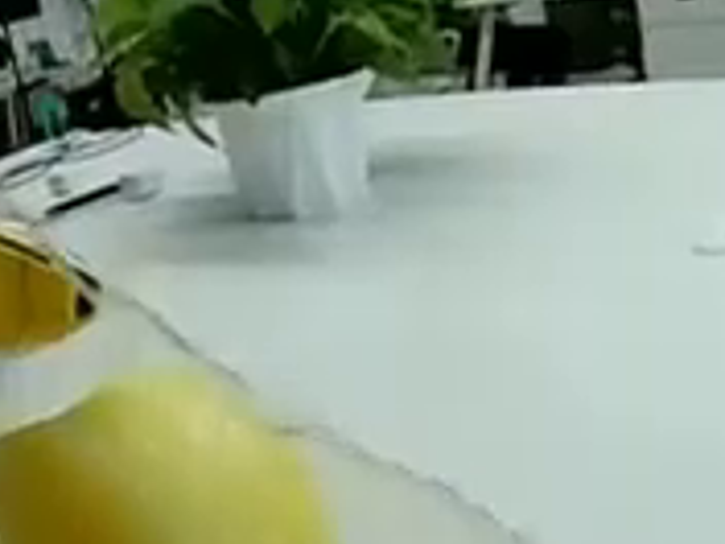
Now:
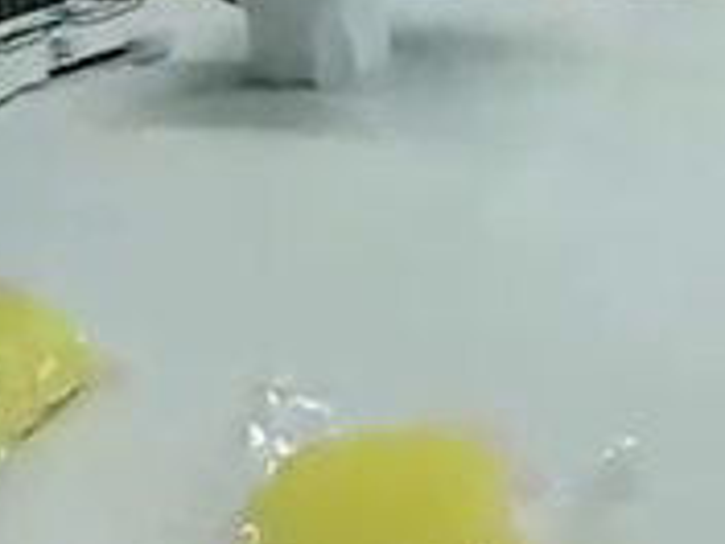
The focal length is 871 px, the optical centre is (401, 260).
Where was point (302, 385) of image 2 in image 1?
hidden
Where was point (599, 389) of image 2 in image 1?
[536, 501]
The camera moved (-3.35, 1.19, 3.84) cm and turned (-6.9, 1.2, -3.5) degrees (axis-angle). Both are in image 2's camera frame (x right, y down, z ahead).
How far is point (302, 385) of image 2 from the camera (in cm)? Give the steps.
Match in image 1: hidden, so can't triangulate
Depth ~ 37.0 cm
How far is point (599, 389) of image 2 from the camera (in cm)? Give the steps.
Match in image 1: (536, 501)
Lens distortion: too large to triangulate
Depth ~ 34.1 cm
